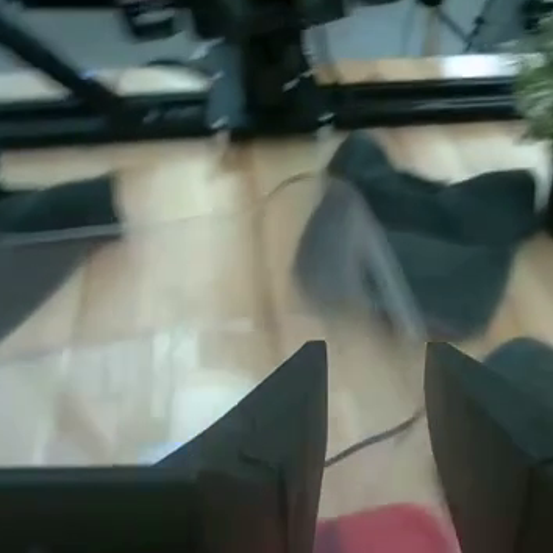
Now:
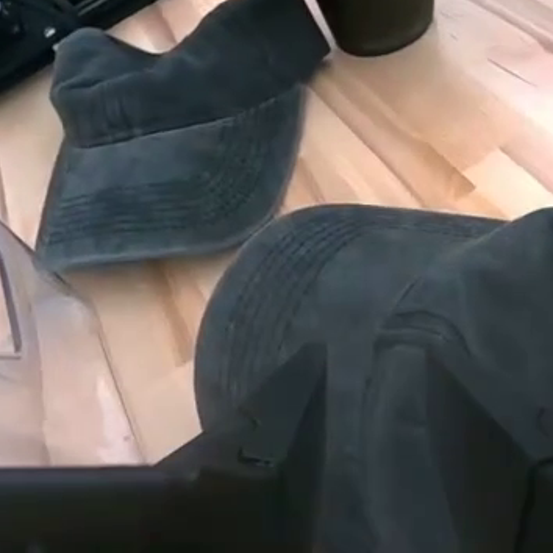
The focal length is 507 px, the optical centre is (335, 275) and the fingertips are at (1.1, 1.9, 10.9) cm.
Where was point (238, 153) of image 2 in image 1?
[475, 276]
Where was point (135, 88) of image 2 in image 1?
[426, 203]
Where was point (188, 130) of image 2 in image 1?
[448, 245]
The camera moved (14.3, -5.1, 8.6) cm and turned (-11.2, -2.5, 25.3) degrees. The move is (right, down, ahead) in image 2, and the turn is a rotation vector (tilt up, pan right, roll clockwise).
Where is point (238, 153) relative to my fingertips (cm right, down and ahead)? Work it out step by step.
Match in image 1: (475, 276)
Lens distortion: small
With the camera's turn undone = (475, 276) rotated by (11.2, 2.5, -25.3) degrees = (467, 110)
Disparity in x = 467 - 238 = 229 px
Pixels from centre = 467 - 335 = 132 px
Depth = (focal length · move right - pixels from centre · move ahead) / disparity = (507 · 14.3 - 132 · 8.6) / 229 = (7250.1 - 1135.2) / 229 = 6114.9 / 229 = 26.7 cm
Right of the camera = (x - centre x) · depth / focal length = (238 - 335) · 26.7 / 507 = -5.1 cm
Down from the camera = (y - centre y) · depth / focal length = (153 - 275) · 26.7 / 507 = -6.4 cm
From the fingertips = (right, down, depth) - fingertips = (-5.1, -6.4, 26.7) - (1.1, 1.9, 10.9) = (-6.2, -8.3, 15.8) cm
Between the fingers? no
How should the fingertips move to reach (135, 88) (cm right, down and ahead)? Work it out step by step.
Match in image 1: (426, 203)
Lens distortion: small
With the camera's turn undone = (426, 203) rotated by (11.2, 2.5, -25.3) degrees = (389, 60)
Disparity in x = 389 - 135 = 254 px
Pixels from centre = 389 - 335 = 54 px
Depth = (focal length · move right - pixels from centre · move ahead) / disparity = (507 · 14.3 - 54 · 8.6) / 254 = (7250.1 - 464.4) / 254 = 6785.7 / 254 = 26.7 cm
Right of the camera ≈ -10.6 cm
Down from the camera ≈ -10.0 cm
From the fingertips = (right, down, depth) - fingertips = (-10.6, -10.0, 26.7) - (1.1, 1.9, 10.9) = (-11.7, -11.9, 15.8) cm
Between the fingers? no
